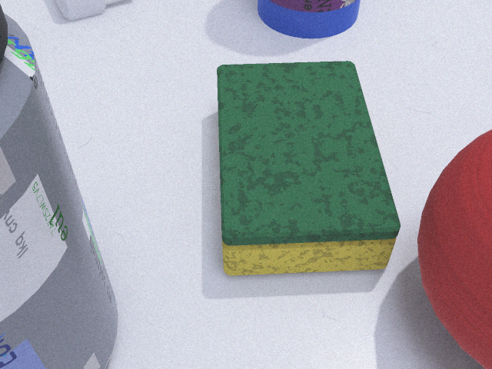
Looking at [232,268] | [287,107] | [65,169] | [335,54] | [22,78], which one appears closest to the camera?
[22,78]

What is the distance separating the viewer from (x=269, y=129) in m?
0.208

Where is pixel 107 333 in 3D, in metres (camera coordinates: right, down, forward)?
(-0.040, 0.043, 0.164)

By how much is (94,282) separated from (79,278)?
0.011m

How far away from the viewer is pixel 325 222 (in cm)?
18.0

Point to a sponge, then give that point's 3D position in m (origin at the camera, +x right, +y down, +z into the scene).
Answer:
(300, 171), at (0.019, -0.004, 0.194)

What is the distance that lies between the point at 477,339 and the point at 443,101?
0.453ft

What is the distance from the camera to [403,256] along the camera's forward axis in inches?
7.91

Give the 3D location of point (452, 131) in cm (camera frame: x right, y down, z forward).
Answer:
(8.7, -2.2, 24.3)

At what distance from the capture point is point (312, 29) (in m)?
0.282

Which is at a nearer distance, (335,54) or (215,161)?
(215,161)

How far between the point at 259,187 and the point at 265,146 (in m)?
0.019

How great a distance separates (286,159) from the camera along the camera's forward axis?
19.8 cm

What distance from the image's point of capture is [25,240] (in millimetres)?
111

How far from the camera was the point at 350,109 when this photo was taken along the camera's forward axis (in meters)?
0.215

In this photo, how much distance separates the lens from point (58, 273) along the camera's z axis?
0.415ft

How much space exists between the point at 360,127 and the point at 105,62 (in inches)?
5.20

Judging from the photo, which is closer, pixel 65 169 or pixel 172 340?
pixel 65 169
